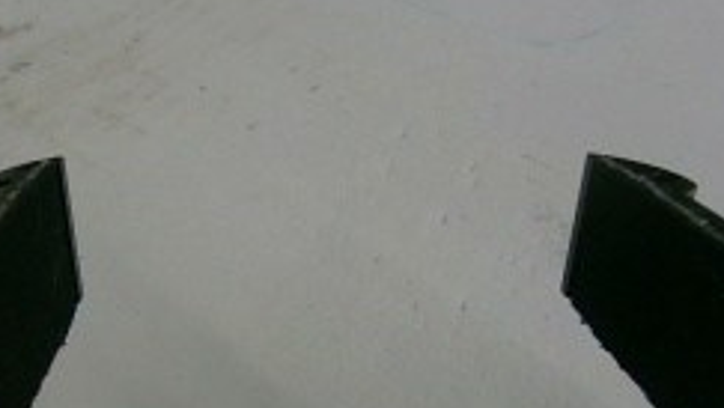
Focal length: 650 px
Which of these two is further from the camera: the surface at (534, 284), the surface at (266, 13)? the surface at (266, 13)
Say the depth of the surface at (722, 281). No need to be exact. 3 in
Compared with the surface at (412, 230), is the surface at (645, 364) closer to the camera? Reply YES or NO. YES
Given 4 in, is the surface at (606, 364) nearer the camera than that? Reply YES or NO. NO
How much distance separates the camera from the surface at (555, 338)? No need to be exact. 7 in
